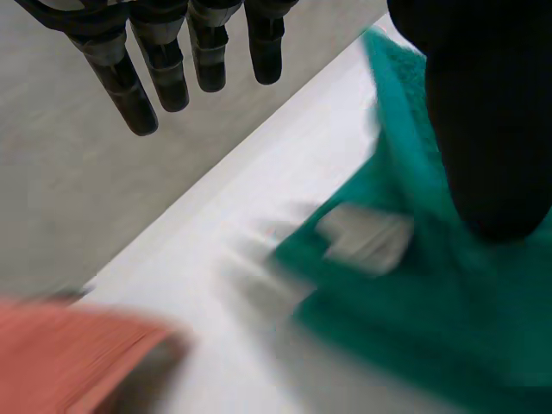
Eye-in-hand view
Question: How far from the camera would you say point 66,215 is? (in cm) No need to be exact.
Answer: About 51 centimeters.

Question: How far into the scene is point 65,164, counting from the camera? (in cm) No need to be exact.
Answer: About 50 centimeters.

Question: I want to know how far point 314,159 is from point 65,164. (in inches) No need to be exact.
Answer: Approximately 15 inches.

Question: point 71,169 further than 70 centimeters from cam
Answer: No

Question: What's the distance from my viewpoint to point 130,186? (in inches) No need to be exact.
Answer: Point 130,186 sits about 21 inches away.

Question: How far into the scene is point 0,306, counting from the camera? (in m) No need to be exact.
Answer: Maybe 0.18 meters.

